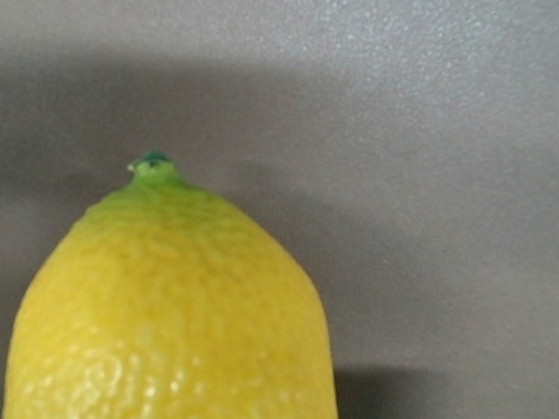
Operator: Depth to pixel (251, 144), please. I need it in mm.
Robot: 137 mm.
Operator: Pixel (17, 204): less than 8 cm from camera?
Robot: No.
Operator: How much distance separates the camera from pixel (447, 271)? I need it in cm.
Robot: 14.6 cm.
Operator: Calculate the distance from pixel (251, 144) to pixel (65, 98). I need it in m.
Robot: 0.044 m.
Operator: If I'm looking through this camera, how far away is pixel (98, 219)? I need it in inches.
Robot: 3.8 in.
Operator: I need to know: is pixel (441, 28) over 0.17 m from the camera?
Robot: No.
